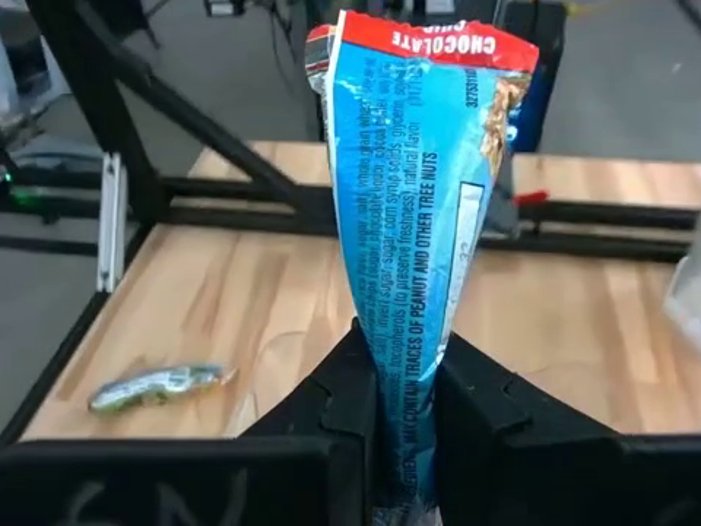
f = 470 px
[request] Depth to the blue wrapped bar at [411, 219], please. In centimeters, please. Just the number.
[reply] 7.7
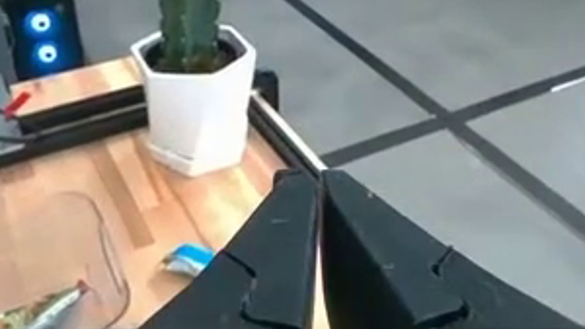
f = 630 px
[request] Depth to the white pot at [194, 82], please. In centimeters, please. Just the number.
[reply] 68.0
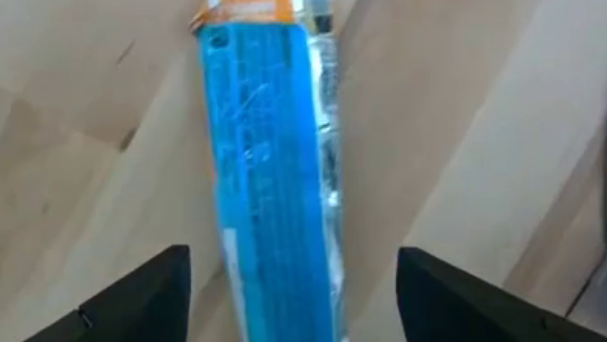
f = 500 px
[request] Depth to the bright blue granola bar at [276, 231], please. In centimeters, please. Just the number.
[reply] 12.4
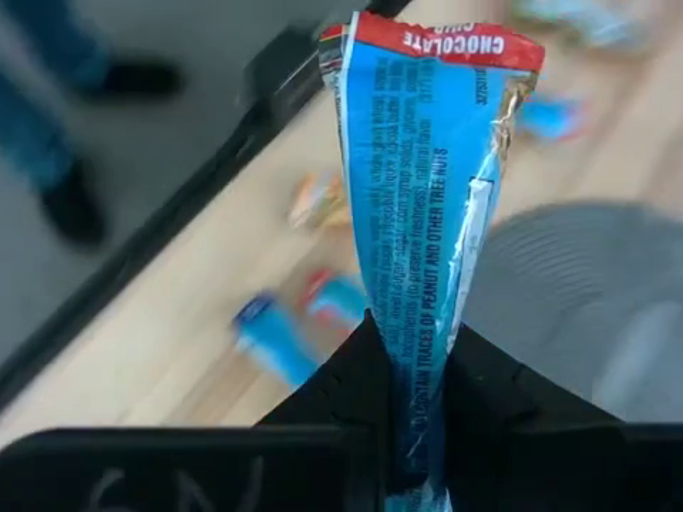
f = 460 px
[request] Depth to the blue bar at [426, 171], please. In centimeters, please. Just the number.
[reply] 7.3
